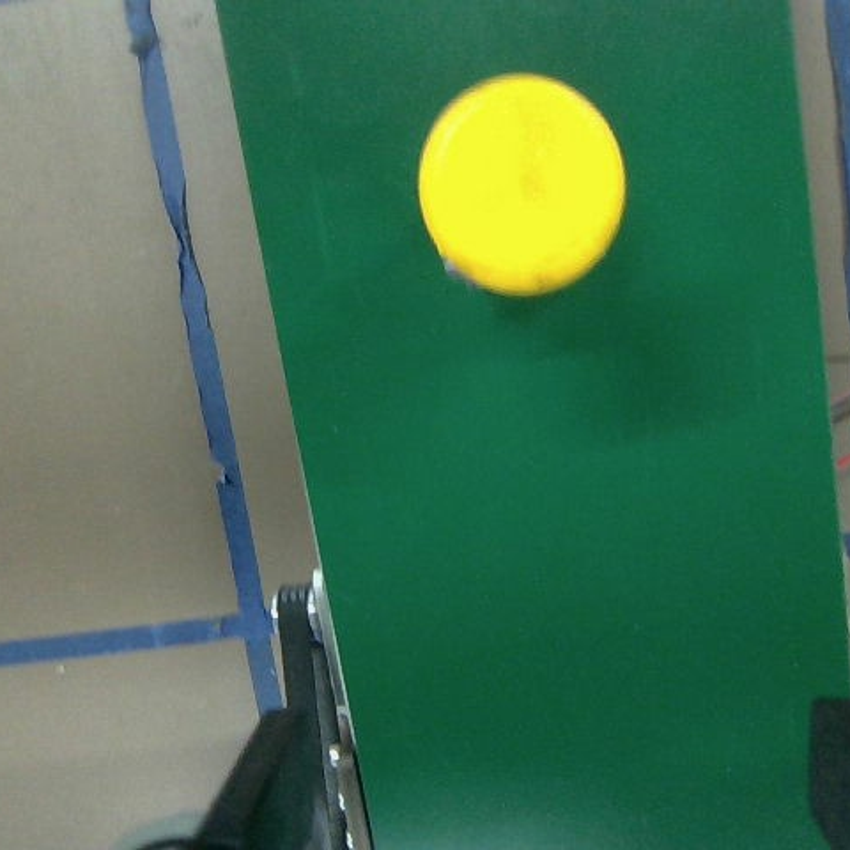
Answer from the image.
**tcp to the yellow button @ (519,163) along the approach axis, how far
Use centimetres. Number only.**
3.9

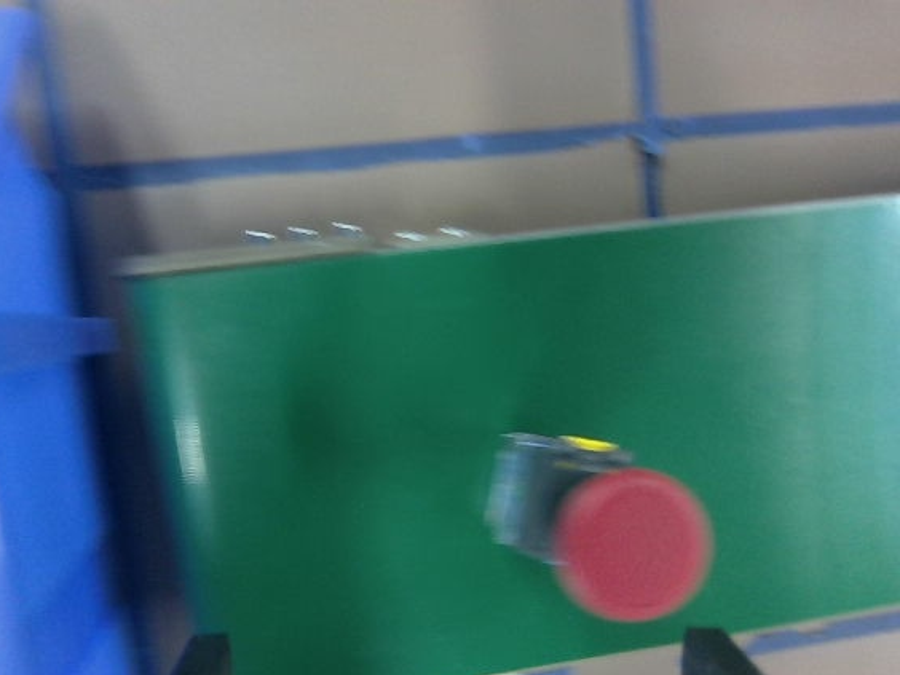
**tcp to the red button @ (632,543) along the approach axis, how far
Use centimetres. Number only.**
5.4

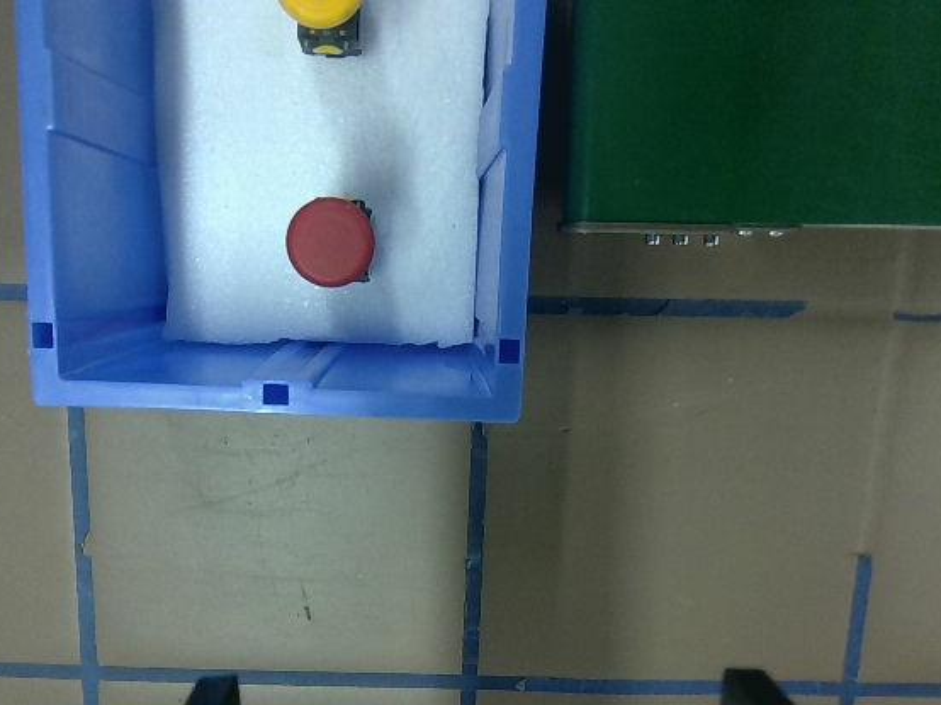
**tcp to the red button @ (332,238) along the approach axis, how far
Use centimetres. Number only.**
18.9

